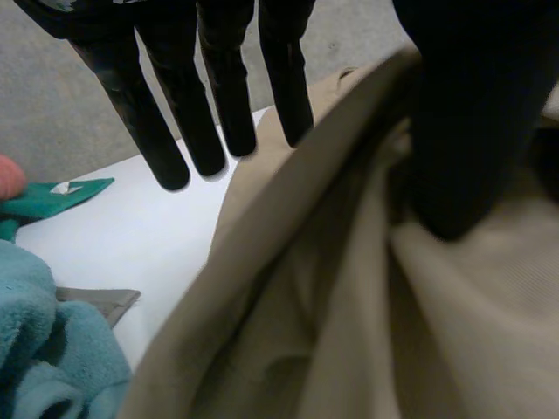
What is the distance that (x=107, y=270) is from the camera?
31.8 cm

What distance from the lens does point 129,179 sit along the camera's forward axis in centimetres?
54.4

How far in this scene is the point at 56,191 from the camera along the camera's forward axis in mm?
536

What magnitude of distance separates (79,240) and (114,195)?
12.4 cm

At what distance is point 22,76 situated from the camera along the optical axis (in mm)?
544

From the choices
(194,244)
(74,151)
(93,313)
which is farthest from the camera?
(74,151)

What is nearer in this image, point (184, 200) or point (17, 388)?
point (17, 388)

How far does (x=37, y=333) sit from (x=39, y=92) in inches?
20.91

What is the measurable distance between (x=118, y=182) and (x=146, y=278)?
12.38 inches

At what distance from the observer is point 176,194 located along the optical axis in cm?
44.4

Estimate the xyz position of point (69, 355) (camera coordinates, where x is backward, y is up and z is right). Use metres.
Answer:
(-0.199, -0.084, -0.124)

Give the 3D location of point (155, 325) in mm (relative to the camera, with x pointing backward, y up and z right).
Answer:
(-241, -80, -88)

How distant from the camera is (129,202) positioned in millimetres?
461

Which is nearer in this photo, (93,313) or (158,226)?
(93,313)

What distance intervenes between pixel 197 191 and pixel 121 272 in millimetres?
151

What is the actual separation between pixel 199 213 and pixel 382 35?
0.65 meters

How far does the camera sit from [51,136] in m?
0.59

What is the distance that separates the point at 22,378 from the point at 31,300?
0.136ft

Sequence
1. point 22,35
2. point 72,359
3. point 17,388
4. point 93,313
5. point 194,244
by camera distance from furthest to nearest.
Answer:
point 22,35
point 194,244
point 93,313
point 72,359
point 17,388

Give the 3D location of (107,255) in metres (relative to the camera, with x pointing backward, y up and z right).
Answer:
(-0.344, -0.043, -0.174)

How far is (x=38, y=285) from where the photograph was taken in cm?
22.1

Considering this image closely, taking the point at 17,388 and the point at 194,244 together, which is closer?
the point at 17,388

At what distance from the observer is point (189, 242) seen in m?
0.33
